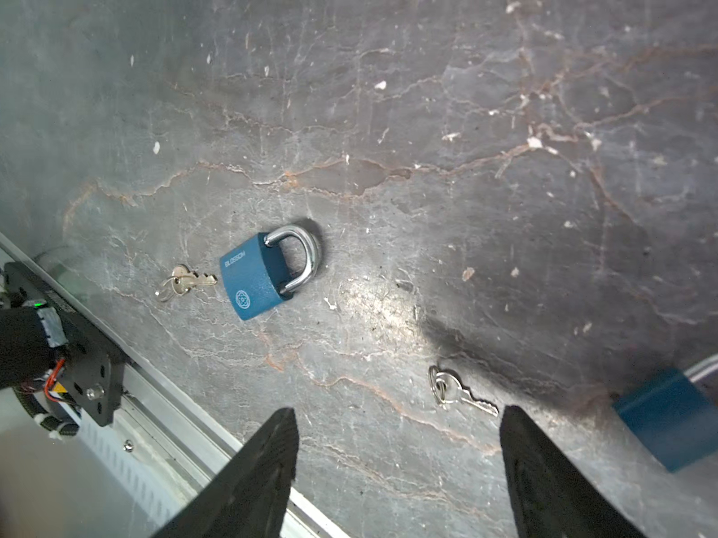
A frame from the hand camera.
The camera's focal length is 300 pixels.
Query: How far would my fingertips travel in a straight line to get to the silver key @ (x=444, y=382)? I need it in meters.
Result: The silver key @ (x=444, y=382) is 0.050m away.
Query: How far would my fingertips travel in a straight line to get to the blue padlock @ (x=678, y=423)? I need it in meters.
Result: The blue padlock @ (x=678, y=423) is 0.091m away.
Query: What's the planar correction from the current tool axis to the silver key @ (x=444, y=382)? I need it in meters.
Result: You'd move 0.022m to the right and 0.023m down.
